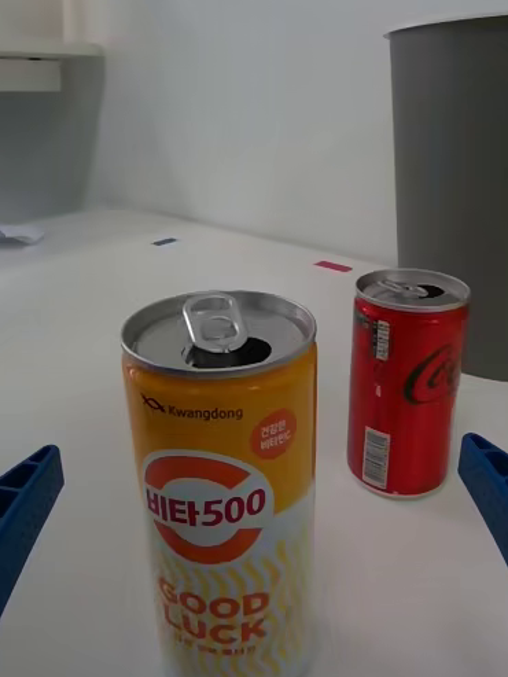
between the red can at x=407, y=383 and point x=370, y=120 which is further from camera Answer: The farther one is point x=370, y=120.
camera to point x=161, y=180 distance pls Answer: I'd estimate 87.5 centimetres.
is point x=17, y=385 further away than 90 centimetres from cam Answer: Nope
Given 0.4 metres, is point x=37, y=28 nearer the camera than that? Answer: Nope
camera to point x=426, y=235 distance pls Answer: 37.2 centimetres from the camera.
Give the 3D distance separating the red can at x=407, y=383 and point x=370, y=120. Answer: About 43.9 centimetres apart.
